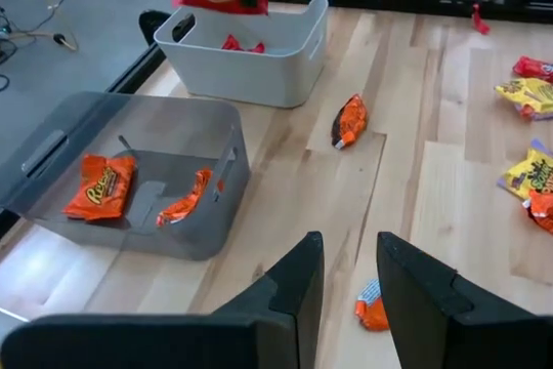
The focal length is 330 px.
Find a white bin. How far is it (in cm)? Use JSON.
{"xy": [268, 78], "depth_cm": 38.6}
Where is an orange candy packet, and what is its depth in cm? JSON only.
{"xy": [97, 203], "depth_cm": 33.2}
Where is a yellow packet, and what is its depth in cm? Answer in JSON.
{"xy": [539, 173], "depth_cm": 32.8}
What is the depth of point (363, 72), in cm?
45.9
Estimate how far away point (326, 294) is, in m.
0.29
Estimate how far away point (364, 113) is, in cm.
39.0
